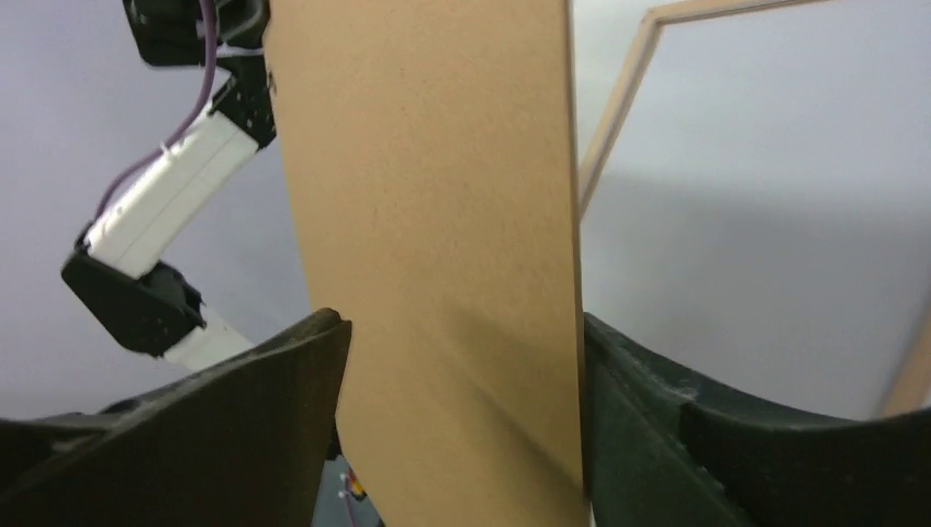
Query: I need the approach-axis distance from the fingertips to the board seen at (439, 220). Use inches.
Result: Approximately 1.1 in.
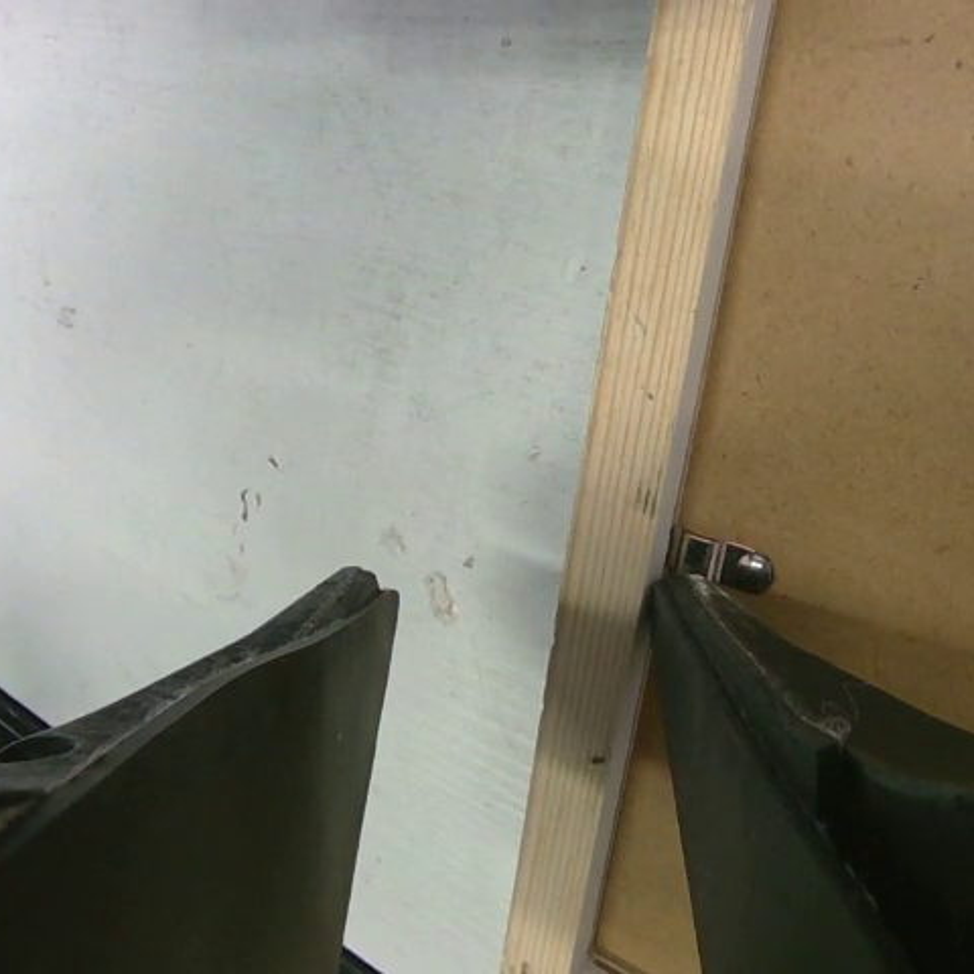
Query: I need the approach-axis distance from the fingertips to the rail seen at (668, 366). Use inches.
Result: Approximately 0.8 in.
